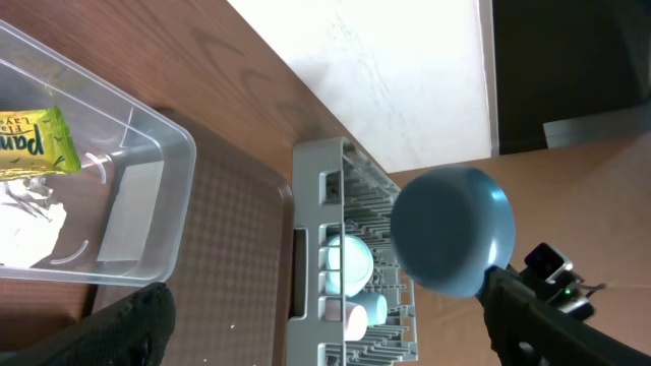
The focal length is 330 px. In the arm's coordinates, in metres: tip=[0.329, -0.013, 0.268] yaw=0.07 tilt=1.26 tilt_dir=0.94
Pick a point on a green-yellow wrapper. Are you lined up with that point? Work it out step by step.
Green-yellow wrapper: pixel (37, 146)
Where the gripper would land if lowered straight down: left of the image
Gap right in the image ≈ 0.004 m
Gap up in the image ≈ 0.101 m
Image right, in the arm's axes = (cos(yaw), sin(yaw)) = (cos(0.07), sin(0.07)) = (0.998, 0.070)
Image up, in the arm's axes = (-sin(yaw), cos(yaw)) = (-0.070, 0.998)
Move = gap right * image right + gap up * image up = 0.004 * (0.998, 0.070) + 0.101 * (-0.070, 0.998) = (-0.003, 0.101) m
Goal = tip + move = (0.329, -0.013) + (-0.003, 0.101) = (0.326, 0.088) m
Length of the move = sqrt((-0.003)^2 + 0.101^2) = 0.101 m
Lined up (within 0.02 m)? 0.101 >= 0.02, so no
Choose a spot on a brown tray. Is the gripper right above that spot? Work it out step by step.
Brown tray: pixel (229, 281)
Where the gripper would land if lowered straight down: left of the image
Gap right in the image ≈ 0.264 m
Gap up in the image ≈ 0.031 m
Image right, in the arm's axes = (cos(yaw), sin(yaw)) = (cos(0.07), sin(0.07)) = (0.998, 0.070)
Image up, in the arm's axes = (-sin(yaw), cos(yaw)) = (-0.070, 0.998)
Move = gap right * image right + gap up * image up = 0.264 * (0.998, 0.070) + 0.031 * (-0.070, 0.998) = (0.261, 0.049) m
Goal = tip + move = (0.329, -0.013) + (0.261, 0.049) = (0.590, 0.036) m
Length of the move = sqrt(0.261^2 + 0.049^2) = 0.266 m
Lined up (within 0.02 m)? 0.266 >= 0.02, so no
